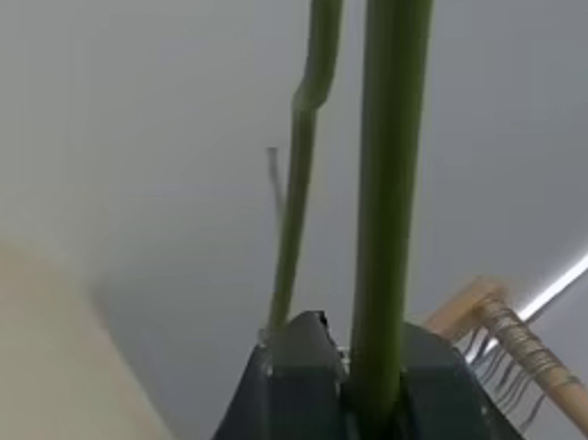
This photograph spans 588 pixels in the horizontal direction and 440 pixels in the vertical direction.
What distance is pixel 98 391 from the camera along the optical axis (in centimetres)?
77.4

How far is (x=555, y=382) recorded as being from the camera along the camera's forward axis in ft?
2.543

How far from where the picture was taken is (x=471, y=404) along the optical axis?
7.3 centimetres

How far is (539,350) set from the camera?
31.06 inches

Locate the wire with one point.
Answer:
(396,64)

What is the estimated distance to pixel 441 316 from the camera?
2.763 ft

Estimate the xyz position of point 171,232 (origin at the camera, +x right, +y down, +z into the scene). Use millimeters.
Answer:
(-119, 13, 869)

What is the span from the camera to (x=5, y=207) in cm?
73.8

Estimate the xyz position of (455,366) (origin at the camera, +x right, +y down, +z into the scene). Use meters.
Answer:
(0.014, 0.013, 0.077)

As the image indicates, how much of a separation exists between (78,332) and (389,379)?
2.667ft

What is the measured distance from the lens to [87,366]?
800 mm

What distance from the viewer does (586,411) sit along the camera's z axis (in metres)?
0.757
